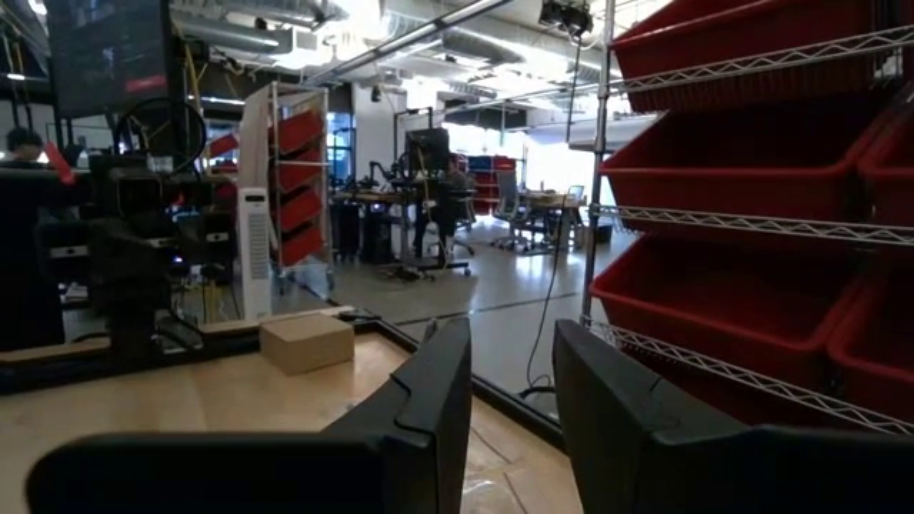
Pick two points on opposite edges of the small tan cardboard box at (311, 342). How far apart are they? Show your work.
True span ≈ 13.6 cm
Edge pixels: (261, 352), (353, 335)
Span in pixels = √((353 - 261)² + (352 - 335)²) = 94 px
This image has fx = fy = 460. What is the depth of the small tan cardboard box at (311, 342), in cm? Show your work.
Distance from the camera = focal length × true span / span in pixels = 460 × 13.6 / 94 = 66.6 cm
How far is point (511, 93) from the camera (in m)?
6.222
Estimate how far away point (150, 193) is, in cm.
53.3
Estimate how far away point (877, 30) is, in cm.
79.8
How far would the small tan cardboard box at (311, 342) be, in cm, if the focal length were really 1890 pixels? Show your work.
Distance from the camera = focal length × true span / span in pixels = 1890 × 13.6 / 94 = 273.4 cm
